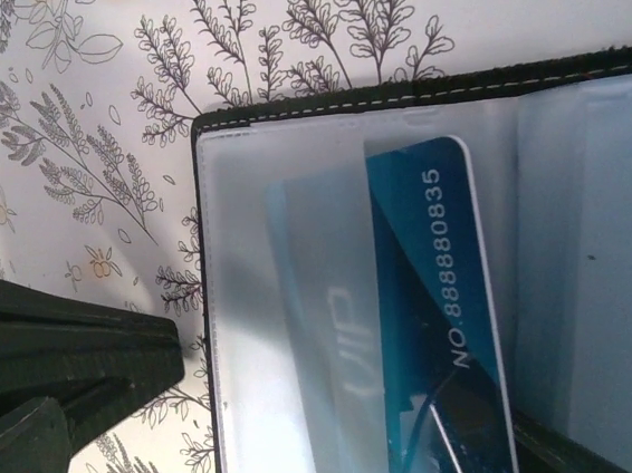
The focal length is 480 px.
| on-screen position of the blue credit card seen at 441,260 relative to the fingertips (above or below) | above |
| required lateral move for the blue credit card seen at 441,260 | right |
